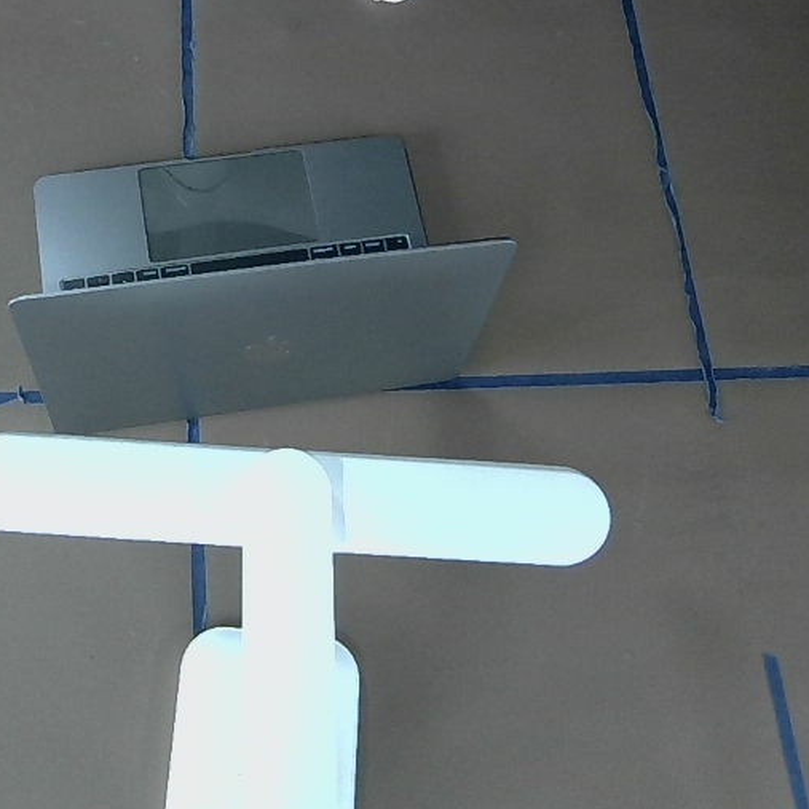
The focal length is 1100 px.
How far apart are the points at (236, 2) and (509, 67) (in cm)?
24.8
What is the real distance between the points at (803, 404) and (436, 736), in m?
0.381
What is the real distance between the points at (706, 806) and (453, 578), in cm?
21.5
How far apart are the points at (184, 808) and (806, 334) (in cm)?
59.0
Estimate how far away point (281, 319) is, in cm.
69.6
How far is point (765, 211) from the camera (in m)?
0.923
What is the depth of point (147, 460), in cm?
46.6
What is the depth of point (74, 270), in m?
0.859
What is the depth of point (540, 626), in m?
0.778
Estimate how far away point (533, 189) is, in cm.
92.4
